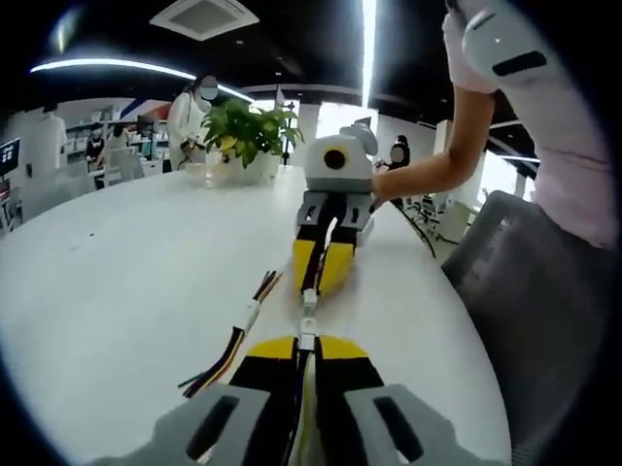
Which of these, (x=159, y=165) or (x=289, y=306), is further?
(x=159, y=165)

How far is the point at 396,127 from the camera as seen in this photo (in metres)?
4.259

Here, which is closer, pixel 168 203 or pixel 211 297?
pixel 211 297

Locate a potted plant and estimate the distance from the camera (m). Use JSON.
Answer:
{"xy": [247, 134], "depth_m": 0.571}

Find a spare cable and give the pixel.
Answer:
[236,332]

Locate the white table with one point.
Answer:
(127, 261)

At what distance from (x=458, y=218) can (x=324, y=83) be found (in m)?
3.923

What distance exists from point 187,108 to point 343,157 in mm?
1507

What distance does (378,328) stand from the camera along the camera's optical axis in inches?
6.53

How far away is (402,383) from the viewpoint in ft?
0.362

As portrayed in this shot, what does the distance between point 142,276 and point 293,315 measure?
177 millimetres

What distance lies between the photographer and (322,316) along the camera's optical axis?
17.6cm

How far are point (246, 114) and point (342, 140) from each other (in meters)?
0.523

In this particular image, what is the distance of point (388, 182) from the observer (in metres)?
0.315

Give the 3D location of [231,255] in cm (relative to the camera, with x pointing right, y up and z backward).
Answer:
(-10.0, -1.9, -24.9)

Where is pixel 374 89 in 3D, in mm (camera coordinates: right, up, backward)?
(1381, 3232, -3346)

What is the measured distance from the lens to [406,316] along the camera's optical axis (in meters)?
0.182

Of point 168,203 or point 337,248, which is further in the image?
point 168,203

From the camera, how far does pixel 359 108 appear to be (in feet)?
13.877

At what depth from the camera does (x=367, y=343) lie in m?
0.150
